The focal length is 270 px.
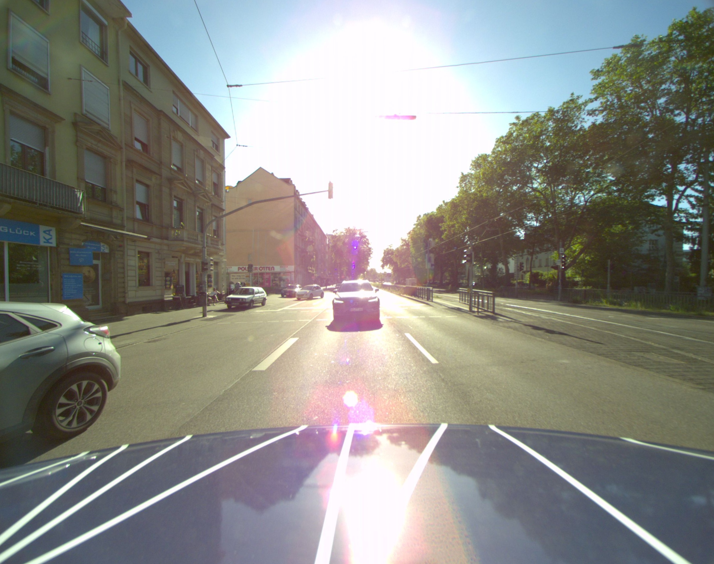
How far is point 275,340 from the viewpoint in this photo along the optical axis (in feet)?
27.4

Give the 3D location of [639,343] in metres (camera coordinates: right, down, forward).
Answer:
(6.88, 1.52, 6.73)

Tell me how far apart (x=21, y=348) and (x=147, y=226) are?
1470 cm

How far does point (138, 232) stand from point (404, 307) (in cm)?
1522

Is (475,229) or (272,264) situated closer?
(475,229)

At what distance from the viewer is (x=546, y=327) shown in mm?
9231

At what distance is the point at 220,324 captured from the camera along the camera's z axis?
39.5 feet

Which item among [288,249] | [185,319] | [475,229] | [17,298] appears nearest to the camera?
[17,298]

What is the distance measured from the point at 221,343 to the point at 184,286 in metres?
11.8

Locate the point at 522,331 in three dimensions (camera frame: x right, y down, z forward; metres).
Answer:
(5.14, 1.53, 8.54)

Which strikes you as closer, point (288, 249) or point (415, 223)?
point (288, 249)

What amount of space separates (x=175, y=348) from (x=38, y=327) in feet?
17.3

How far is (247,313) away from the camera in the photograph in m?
16.2

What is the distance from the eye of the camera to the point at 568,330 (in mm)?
8624

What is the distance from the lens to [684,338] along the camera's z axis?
289 inches

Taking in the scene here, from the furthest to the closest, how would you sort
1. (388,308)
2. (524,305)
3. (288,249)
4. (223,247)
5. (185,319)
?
(288,249), (223,247), (524,305), (388,308), (185,319)

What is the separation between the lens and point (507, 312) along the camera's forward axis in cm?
1350

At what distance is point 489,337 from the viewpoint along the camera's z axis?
7.71m

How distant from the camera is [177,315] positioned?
14.4 metres

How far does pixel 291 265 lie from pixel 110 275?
121ft

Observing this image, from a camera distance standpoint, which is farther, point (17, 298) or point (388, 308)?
point (388, 308)

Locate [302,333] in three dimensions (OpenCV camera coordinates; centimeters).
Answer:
(-191, 177, 934)

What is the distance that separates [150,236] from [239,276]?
122 ft
